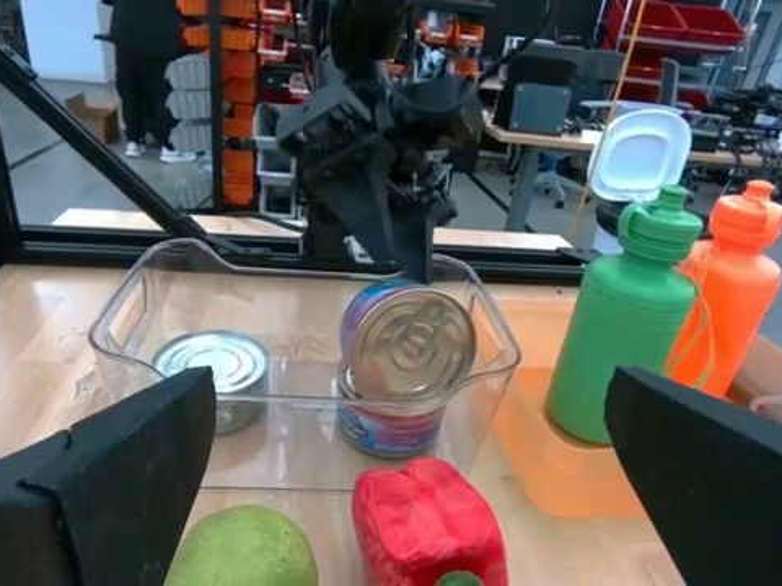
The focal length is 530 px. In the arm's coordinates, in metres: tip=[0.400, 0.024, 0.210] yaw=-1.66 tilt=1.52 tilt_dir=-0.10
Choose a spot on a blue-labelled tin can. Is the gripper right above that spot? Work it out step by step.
Blue-labelled tin can: at (406, 345)
Going straight down, the gripper lands: below the image
Gap right in the image ≈ 0.027 m
Gap up in the image ≈ 0.203 m
Image right, in the arm's axes = (cos(yaw), sin(yaw)) = (cos(-1.66), sin(-1.66)) = (-0.089, -0.996)
Image up, in the arm's axes = (-sin(yaw), cos(yaw)) = (0.996, -0.089)
Move = gap right × image right + gap up × image up = 0.027 × (-0.089, -0.996) + 0.203 × (0.996, -0.089) = (0.200, -0.045) m
New position = tip + move = (0.400, 0.024) + (0.200, -0.045) = (0.600, -0.021) m
Distance to move = √(0.200² + (-0.045)²) = 0.205 m
Lined up (within 0.02 m)? 0.205 ≥ 0.02, so no
